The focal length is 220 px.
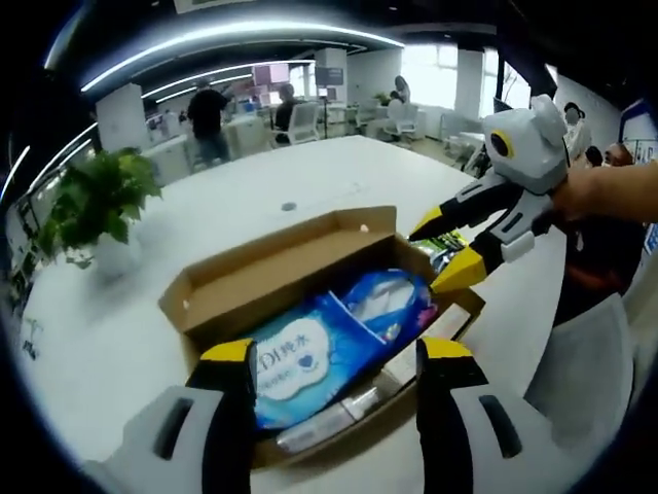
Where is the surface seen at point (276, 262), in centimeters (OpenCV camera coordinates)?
(-9.5, 2.8, 32.8)

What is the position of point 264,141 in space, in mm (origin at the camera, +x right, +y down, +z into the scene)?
(-1020, -1457, 2695)

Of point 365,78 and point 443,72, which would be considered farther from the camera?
point 365,78

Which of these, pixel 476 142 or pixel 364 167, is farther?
pixel 476 142

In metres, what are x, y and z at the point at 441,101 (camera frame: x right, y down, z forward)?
(2.358, -3.243, 3.701)

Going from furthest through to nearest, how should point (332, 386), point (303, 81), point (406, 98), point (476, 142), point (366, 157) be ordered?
point (303, 81) → point (406, 98) → point (476, 142) → point (366, 157) → point (332, 386)

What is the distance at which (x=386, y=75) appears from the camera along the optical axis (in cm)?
433.8

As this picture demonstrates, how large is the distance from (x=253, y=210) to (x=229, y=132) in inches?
104.49

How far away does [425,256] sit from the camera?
10.05 inches

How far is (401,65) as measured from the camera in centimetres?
389.3

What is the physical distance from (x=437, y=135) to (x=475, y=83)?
1.638 m

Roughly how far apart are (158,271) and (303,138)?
2.469 meters

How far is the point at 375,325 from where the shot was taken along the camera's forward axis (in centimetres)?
22.6

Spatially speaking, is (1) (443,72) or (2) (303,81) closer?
(1) (443,72)

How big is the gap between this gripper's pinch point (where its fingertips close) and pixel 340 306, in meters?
0.115

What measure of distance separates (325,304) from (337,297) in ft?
0.057

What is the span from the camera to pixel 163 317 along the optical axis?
0.266 metres

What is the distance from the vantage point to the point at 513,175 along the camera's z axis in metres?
0.145

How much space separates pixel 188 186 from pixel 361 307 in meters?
0.817

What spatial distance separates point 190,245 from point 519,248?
0.552 metres

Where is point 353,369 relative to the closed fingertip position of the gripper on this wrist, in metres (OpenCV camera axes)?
(0.019, 0.077, 0.072)

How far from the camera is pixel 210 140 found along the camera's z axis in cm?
208.6

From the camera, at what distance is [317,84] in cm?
286.6

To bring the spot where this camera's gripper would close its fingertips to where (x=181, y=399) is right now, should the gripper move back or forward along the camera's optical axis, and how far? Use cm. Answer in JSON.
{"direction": "back", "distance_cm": 8.4}

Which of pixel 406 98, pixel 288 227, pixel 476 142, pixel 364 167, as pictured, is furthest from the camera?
pixel 406 98

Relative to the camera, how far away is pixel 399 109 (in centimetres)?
298.7

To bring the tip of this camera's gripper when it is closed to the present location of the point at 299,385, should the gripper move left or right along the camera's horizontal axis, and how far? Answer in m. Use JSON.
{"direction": "left", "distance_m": 0.035}
